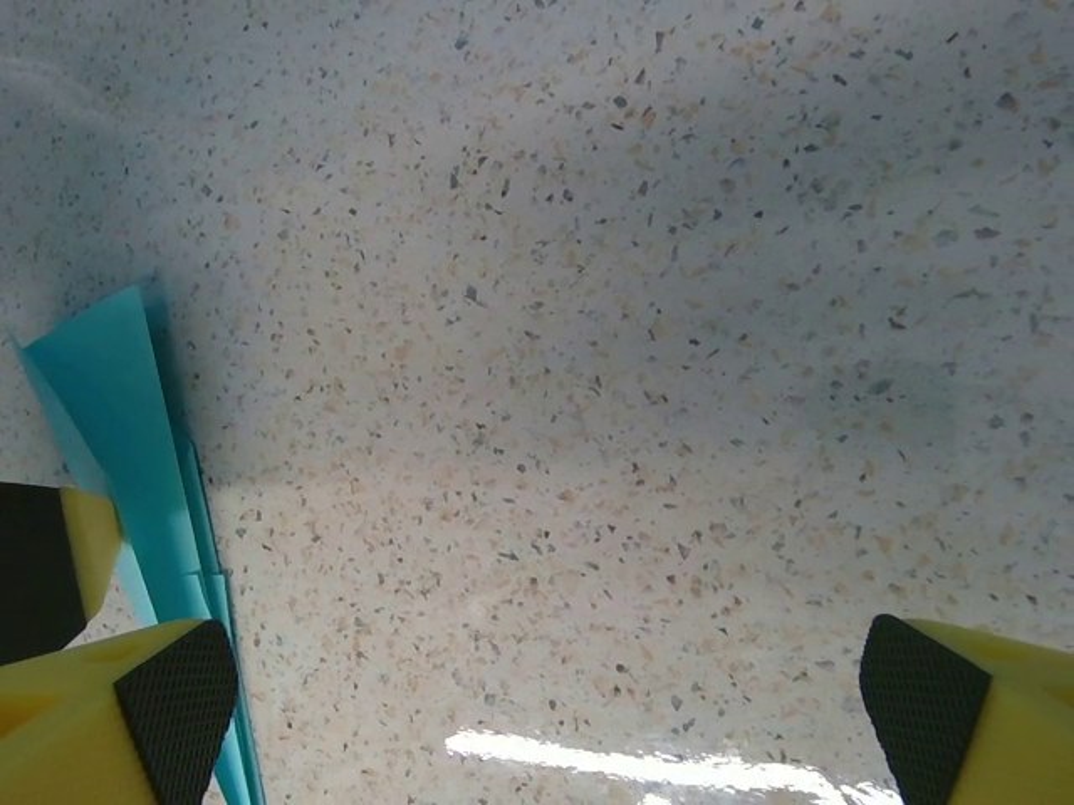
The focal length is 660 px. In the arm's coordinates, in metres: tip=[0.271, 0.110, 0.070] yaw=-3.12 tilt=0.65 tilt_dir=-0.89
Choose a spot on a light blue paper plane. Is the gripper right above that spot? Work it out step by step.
Light blue paper plane: at (103, 378)
Spot straight below the gripper: (665, 569)
Error right in the image ≈ -0.194 m
Error up in the image ≈ 0.053 m
Image right, in the arm's axes = (cos(yaw), sin(yaw)) = (cos(-3.12), sin(-3.12)) = (-1.000, -0.022)
Image up, in the arm's axes = (-sin(yaw), cos(yaw)) = (0.022, -1.000)
Move = error right × image right + error up × image up = -0.194 × (-1.000, -0.022) + 0.053 × (0.022, -1.000) = (0.195, -0.049) m
Target = tip + move = (0.271, 0.110) + (0.195, -0.049) = (0.466, 0.061) m
Distance to move = √(0.195² + (-0.049)²) = 0.201 m
Lined up (within 0.02 m)? 0.201 ≥ 0.02, so no
